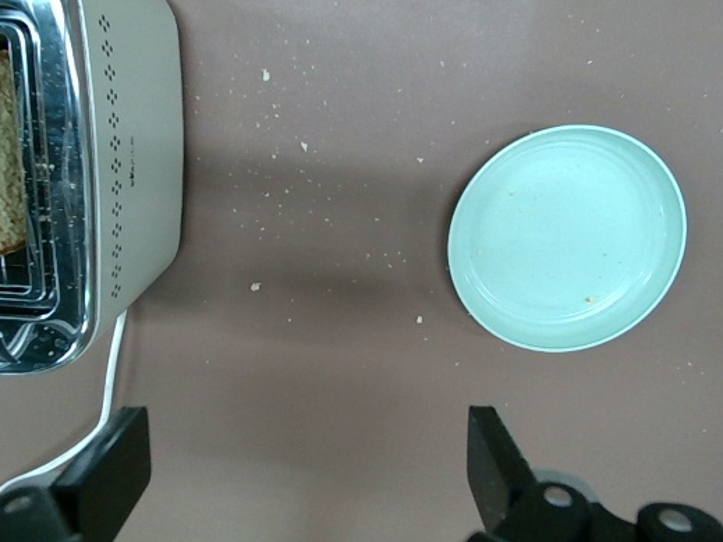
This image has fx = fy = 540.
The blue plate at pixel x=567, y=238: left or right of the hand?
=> right
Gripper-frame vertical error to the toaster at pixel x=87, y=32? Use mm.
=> 144 millimetres up
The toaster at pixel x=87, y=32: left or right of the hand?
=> left
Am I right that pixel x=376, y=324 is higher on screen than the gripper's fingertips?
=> yes
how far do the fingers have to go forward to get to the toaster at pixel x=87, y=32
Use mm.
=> 122 millimetres
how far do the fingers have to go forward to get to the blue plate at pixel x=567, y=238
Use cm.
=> 30.5 centimetres
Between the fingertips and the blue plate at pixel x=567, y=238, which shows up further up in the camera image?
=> the blue plate at pixel x=567, y=238
